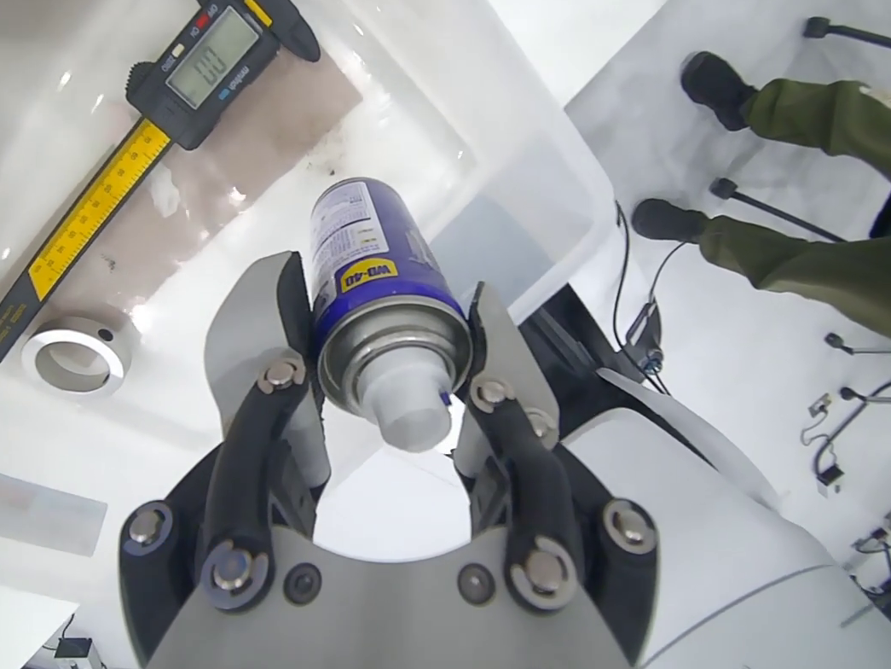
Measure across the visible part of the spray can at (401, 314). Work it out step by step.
Actual span ≈ 4.0 cm
Opposite edges: (315, 317), (461, 312)
Apparent span = √((461 - 315)² + (317 - 312)²) = 146 px
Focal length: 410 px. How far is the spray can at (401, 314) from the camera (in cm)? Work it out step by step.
Depth = focal length × actual span / apparent span = 410 × 4.0 / 146 = 11.2 cm
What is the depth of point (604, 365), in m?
0.84
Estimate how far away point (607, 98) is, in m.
0.96
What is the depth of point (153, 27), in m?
0.16
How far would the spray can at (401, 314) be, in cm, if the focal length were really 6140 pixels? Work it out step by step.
Depth = focal length × actual span / apparent span = 6140 × 4.0 / 146 = 168.2 cm
